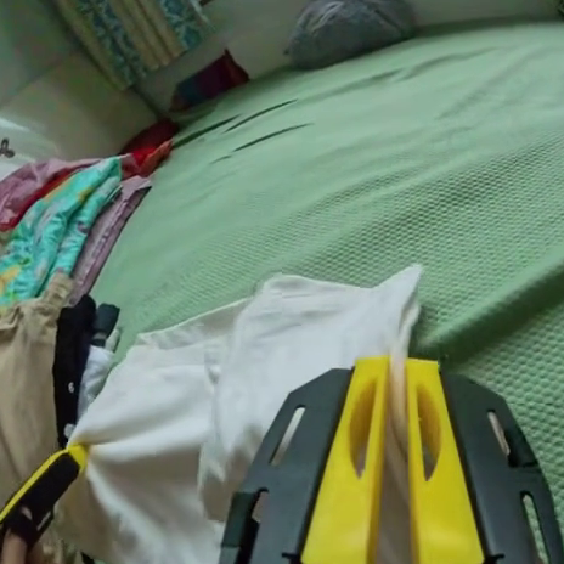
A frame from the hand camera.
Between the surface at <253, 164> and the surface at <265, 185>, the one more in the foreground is the surface at <265, 185>.
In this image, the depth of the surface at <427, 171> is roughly 420mm.
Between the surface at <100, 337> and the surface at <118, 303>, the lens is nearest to the surface at <100, 337>.
